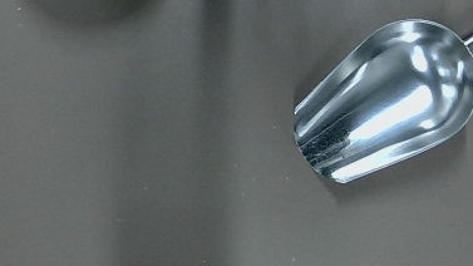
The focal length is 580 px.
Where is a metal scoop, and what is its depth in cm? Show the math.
Position in the image: (402, 92)
Edge pixels: (417, 20), (465, 122)
Apparent size = sqrt((465 - 417)^2 + (122 - 20)^2) = 113 px
True size: about 8.6 cm
Depth = focal length * true size / apparent size = 580 * 8.6 / 113 = 44.1 cm
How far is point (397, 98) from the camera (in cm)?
44.8
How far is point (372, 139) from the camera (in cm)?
44.8
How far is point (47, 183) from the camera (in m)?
0.472
